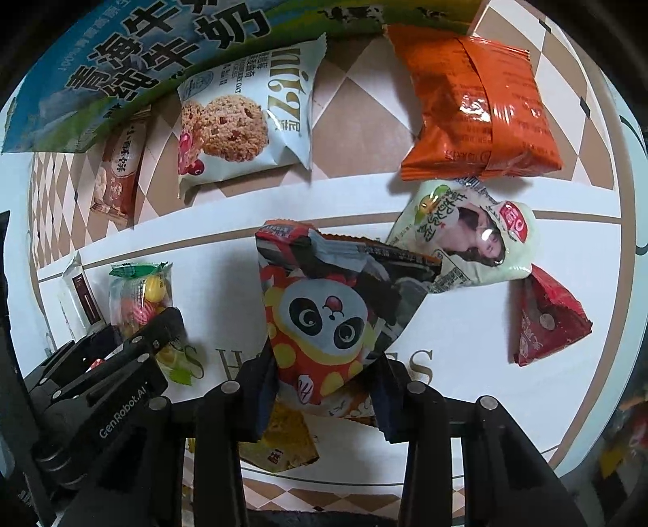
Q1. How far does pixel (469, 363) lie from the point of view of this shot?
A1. 11.8 cm

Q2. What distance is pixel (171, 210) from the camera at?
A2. 13.4 cm

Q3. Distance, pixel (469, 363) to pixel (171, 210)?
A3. 20.1 cm

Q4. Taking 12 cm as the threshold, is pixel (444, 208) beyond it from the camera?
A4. no

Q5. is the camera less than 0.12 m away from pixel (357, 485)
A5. no

